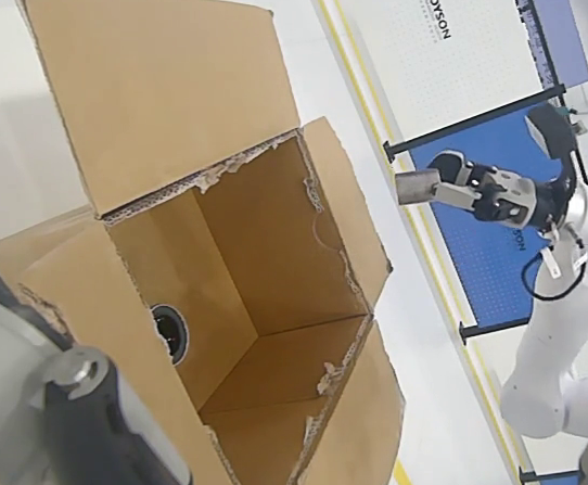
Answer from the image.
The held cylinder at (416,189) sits 57 centimetres from the camera.
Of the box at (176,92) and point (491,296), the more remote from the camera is point (491,296).
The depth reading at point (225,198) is 61 centimetres.
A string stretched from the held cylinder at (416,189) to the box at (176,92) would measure 30 centimetres.
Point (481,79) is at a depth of 273 centimetres.
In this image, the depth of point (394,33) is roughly 283 centimetres.
